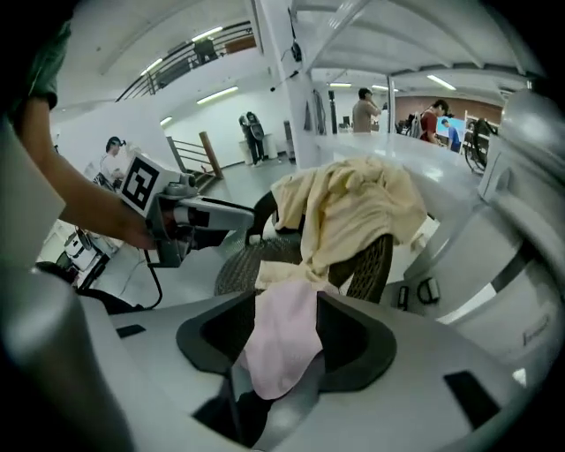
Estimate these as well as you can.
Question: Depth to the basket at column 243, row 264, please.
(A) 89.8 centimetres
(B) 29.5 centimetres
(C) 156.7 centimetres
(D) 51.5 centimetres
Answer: D

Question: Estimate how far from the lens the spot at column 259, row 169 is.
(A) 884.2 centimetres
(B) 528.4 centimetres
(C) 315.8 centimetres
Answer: C

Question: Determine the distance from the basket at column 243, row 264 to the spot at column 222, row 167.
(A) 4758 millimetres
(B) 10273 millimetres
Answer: A

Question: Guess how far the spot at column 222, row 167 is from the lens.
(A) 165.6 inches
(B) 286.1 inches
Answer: A

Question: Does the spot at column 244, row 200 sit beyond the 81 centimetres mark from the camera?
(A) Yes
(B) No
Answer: A

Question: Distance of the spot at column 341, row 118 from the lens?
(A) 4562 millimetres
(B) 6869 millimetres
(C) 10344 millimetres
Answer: A

